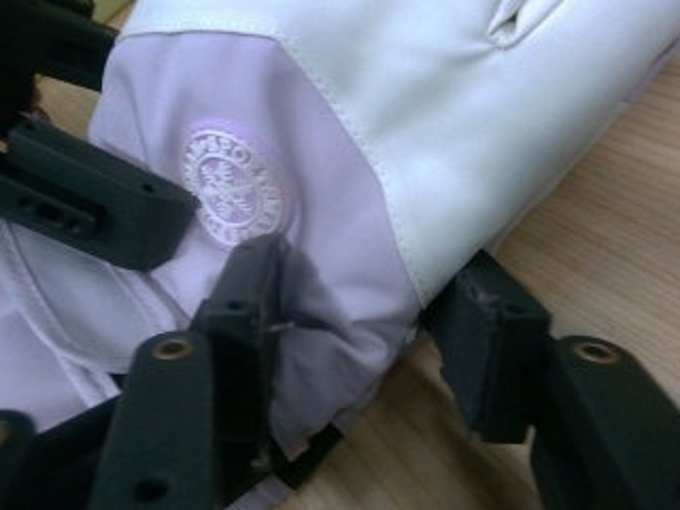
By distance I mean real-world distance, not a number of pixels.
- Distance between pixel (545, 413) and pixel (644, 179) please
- They're about 8.1 cm apart.
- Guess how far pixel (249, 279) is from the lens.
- Around 7.7 cm.
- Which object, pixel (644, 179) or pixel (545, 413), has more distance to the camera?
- It's pixel (644, 179).
